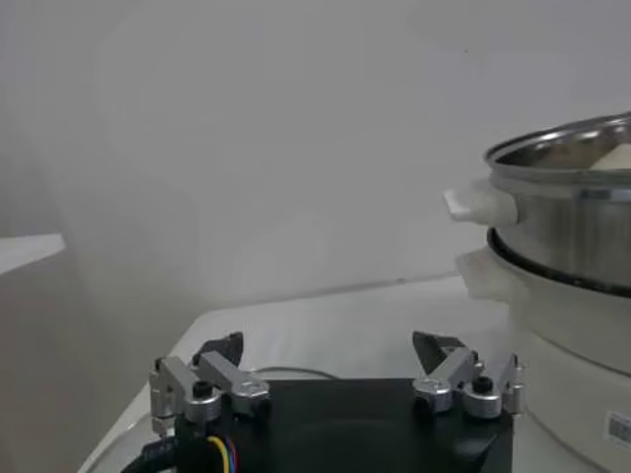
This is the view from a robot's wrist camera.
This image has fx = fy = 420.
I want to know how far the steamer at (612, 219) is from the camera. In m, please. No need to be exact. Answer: Around 0.23 meters.
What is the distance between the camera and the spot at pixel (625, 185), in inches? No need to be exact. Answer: That's 9 inches.
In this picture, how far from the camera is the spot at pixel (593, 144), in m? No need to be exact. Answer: It's 0.41 meters away.
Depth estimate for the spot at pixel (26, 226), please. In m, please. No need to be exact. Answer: 0.73 meters from the camera.
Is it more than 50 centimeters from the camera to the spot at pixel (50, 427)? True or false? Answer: true
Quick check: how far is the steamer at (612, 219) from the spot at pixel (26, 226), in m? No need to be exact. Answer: Estimated: 0.84 meters.
